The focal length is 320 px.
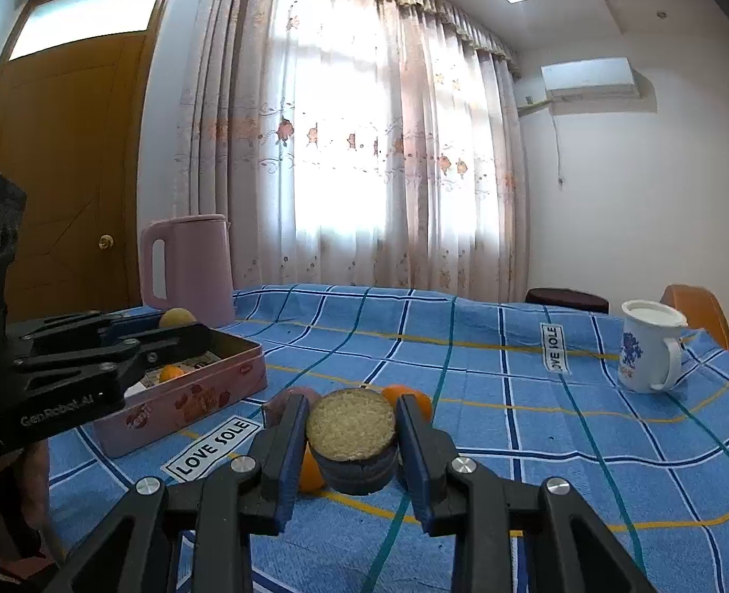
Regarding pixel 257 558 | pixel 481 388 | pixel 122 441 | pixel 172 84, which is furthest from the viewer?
pixel 172 84

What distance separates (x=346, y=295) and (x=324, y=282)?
0.891 meters

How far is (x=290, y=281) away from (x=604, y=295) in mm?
2191

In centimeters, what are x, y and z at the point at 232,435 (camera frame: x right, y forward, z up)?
(-11.1, 23.6, -11.5)

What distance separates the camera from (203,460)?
19.8cm

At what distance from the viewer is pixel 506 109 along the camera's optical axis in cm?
206.6

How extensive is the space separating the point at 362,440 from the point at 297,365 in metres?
0.305

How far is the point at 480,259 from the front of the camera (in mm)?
2087

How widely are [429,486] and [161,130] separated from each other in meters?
1.350

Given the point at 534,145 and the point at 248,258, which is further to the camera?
the point at 534,145

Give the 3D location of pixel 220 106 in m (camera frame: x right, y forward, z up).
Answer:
(-0.545, 1.007, 0.751)

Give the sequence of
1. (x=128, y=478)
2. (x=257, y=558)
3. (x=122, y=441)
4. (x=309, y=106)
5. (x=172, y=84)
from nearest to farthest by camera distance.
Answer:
1. (x=257, y=558)
2. (x=128, y=478)
3. (x=122, y=441)
4. (x=172, y=84)
5. (x=309, y=106)

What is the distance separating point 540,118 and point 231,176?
245.1 cm

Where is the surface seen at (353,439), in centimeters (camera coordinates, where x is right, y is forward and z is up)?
(-0.3, 9.9, -4.7)

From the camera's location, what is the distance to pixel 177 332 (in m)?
0.144

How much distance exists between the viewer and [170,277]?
1.724 feet

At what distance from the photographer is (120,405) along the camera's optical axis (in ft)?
0.308

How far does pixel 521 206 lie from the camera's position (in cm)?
221.1

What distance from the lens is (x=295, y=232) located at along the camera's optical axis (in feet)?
4.181

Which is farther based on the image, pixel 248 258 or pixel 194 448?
pixel 248 258

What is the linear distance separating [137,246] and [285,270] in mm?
620

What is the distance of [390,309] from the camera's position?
1.714ft

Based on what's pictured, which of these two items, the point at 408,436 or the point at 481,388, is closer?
the point at 408,436
